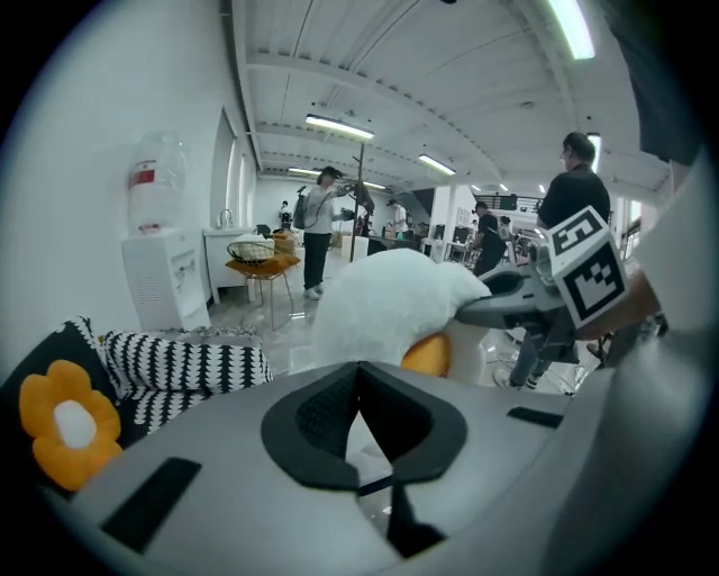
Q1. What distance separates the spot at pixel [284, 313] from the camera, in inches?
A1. The spot at pixel [284, 313] sits about 66.9 inches away.

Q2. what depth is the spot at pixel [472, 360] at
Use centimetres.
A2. Estimated at 17.3 centimetres.

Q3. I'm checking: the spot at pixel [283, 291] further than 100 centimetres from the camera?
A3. yes

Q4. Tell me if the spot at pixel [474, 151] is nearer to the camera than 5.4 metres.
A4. yes

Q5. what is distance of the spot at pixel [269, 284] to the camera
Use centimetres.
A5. Roughly 241.9 centimetres from the viewpoint.

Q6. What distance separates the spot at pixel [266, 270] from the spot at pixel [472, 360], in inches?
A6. Best guess: 55.4 inches.

